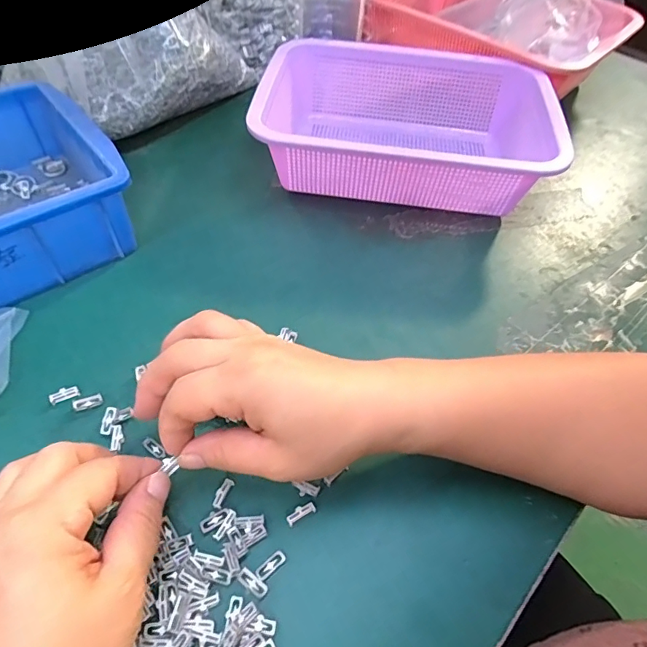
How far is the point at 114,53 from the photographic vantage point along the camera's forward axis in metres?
0.44

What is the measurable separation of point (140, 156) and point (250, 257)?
180mm

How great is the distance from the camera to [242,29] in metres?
0.54

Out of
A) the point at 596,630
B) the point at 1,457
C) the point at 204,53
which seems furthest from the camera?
the point at 204,53

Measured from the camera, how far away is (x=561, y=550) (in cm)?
49.3

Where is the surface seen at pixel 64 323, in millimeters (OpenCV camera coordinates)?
(-185, 0, 329)

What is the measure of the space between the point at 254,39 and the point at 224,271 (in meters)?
0.34

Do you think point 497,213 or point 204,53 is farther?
point 204,53

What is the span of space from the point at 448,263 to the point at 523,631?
0.38m

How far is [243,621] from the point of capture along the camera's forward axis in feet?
0.71

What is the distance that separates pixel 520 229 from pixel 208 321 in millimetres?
303

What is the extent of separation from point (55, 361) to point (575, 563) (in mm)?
526

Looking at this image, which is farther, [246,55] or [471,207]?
[246,55]

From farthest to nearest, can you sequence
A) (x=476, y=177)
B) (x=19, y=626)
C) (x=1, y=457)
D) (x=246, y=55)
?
(x=246, y=55), (x=476, y=177), (x=1, y=457), (x=19, y=626)

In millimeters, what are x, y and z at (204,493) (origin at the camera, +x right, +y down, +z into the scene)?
(-68, 97, 264)

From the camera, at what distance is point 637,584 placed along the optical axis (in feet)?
1.48

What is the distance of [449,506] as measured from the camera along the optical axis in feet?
0.89

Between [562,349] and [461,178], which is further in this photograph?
[461,178]

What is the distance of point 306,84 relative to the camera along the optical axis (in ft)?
1.58

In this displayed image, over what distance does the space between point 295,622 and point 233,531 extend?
0.176 ft

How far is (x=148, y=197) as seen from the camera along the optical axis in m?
0.42

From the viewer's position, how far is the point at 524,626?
46.9cm

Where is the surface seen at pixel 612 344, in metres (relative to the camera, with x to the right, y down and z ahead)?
(0.216, 0.016, 0.345)
